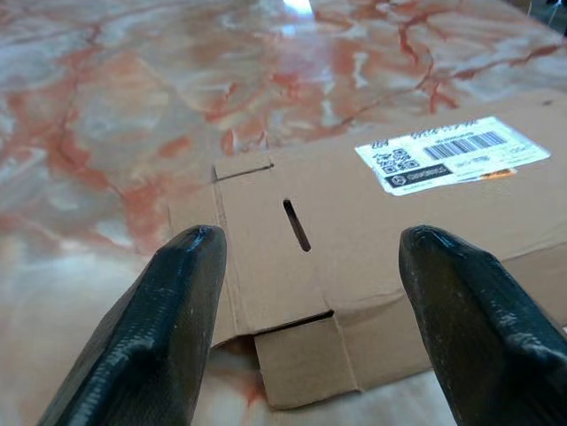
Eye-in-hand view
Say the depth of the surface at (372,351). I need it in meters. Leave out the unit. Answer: 0.129
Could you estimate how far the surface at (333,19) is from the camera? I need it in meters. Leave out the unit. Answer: 0.417
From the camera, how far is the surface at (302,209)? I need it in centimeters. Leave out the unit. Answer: 17.5
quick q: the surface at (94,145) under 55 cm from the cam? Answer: yep
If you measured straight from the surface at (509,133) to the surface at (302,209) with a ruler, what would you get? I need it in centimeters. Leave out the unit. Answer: 14.1
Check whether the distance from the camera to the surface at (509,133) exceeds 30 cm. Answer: nope
